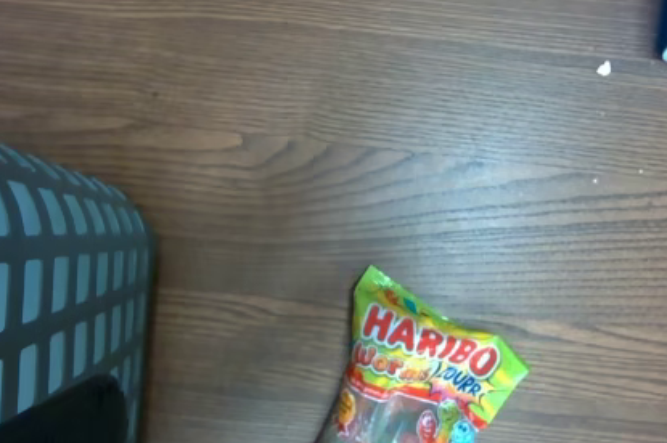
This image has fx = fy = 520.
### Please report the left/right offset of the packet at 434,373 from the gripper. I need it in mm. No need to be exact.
right 29 mm

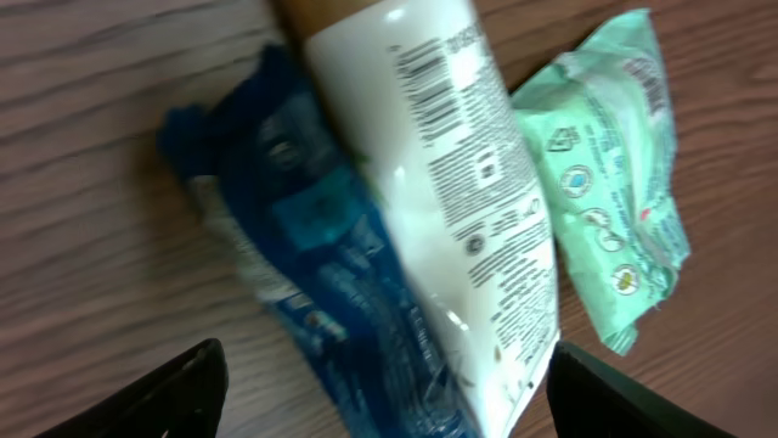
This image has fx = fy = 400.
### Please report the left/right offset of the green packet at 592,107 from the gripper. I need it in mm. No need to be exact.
right 76 mm

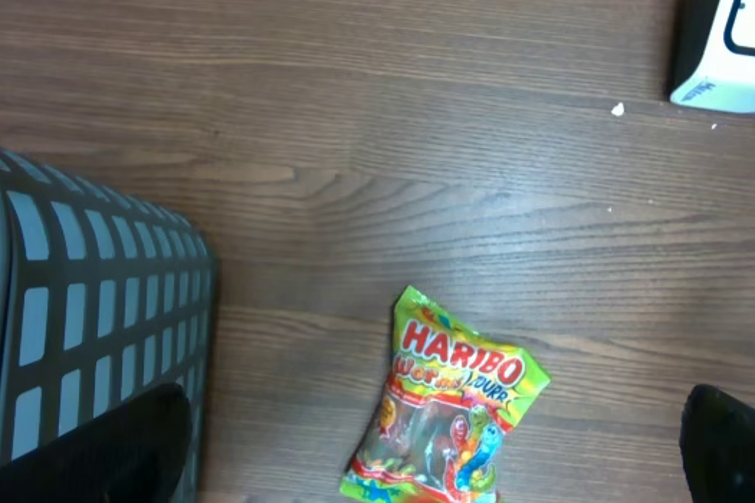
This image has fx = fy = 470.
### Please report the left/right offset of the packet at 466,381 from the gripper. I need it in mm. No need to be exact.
right 29 mm

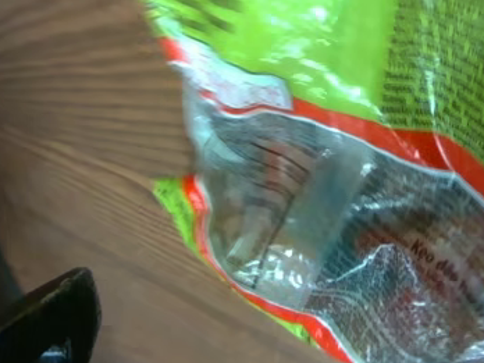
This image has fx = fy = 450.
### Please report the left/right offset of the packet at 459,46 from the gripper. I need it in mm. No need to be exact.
right 35 mm

